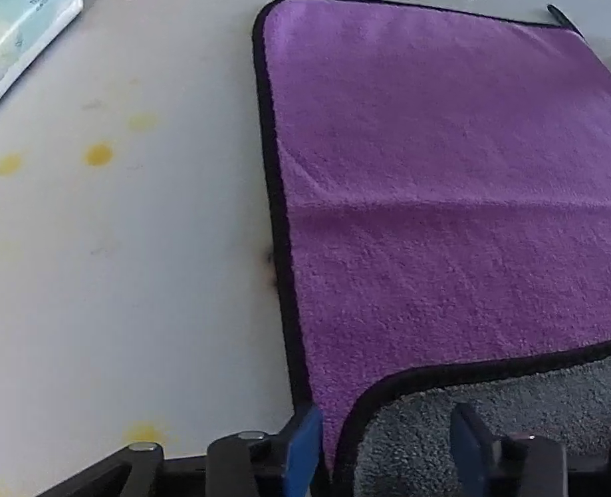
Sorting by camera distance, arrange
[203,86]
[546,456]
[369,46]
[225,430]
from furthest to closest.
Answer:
[369,46]
[203,86]
[225,430]
[546,456]

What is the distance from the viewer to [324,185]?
0.754ft

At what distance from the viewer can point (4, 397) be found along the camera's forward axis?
16.4 centimetres

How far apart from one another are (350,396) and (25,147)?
200mm

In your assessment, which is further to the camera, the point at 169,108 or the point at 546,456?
the point at 169,108

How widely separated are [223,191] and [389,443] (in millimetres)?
132

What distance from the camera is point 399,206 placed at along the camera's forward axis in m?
0.230

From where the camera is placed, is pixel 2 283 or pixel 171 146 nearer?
pixel 2 283

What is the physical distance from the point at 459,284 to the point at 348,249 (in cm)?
5.2

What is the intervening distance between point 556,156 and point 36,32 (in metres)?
0.318

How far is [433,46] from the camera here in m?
0.305

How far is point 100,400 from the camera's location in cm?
17.0

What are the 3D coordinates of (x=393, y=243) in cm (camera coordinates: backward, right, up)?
(-21.9, 3.9, 0.2)

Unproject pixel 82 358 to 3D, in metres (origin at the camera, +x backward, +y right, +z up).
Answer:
(-0.177, -0.088, -0.040)

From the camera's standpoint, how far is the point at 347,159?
24.0 centimetres

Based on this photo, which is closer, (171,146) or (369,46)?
(171,146)

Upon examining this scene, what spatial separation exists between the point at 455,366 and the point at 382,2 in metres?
0.269

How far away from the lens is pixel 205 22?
11.43 inches

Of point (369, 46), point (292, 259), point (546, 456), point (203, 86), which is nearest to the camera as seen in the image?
point (546, 456)

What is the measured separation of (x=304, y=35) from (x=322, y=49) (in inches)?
0.65

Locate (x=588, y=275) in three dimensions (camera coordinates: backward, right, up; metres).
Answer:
(-0.228, 0.146, -0.012)

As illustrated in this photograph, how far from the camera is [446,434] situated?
159mm

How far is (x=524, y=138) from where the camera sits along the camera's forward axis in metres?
0.272
